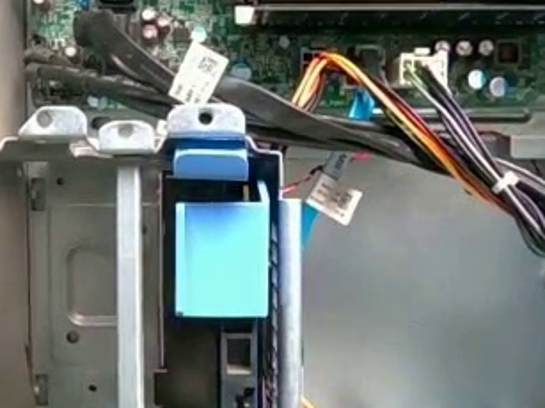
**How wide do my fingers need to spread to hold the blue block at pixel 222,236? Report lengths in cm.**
About 2.1 cm, judging by the image.

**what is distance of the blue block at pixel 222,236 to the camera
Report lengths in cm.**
Looks like 15.8 cm.

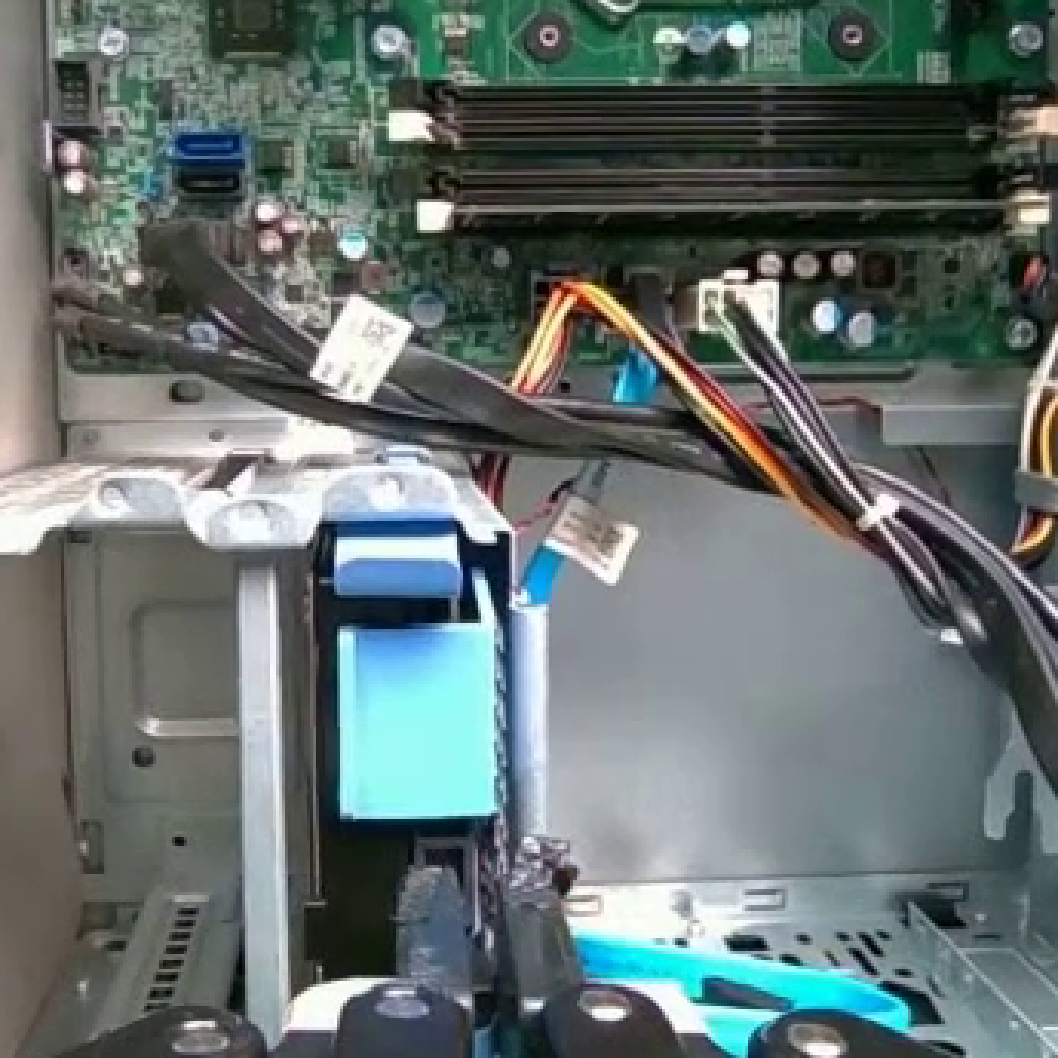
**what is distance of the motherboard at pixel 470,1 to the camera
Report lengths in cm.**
Looks like 29.2 cm.

